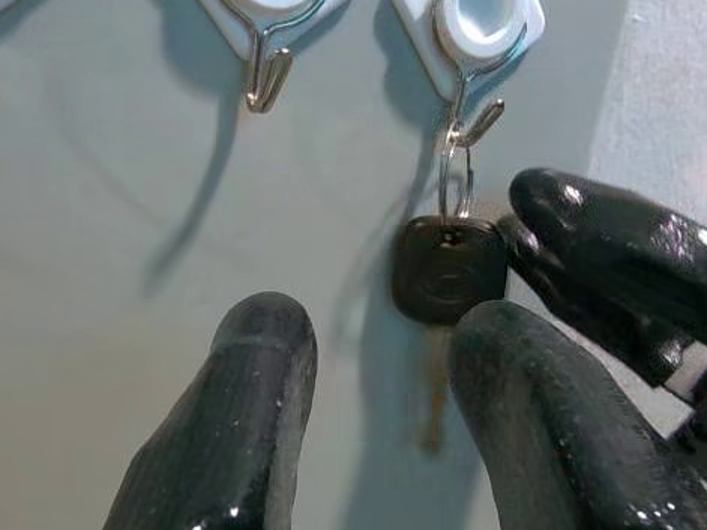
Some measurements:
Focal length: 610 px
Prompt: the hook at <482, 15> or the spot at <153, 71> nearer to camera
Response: The spot at <153, 71>

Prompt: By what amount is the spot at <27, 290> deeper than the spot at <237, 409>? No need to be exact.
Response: Roughly 81 millimeters

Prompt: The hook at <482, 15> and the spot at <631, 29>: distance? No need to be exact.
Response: Roughly 82 millimeters

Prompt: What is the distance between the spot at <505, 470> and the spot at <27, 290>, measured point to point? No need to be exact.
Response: Roughly 120 millimeters

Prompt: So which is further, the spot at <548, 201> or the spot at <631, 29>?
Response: The spot at <631, 29>

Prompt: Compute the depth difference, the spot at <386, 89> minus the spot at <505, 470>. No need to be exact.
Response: Roughly 96 millimeters

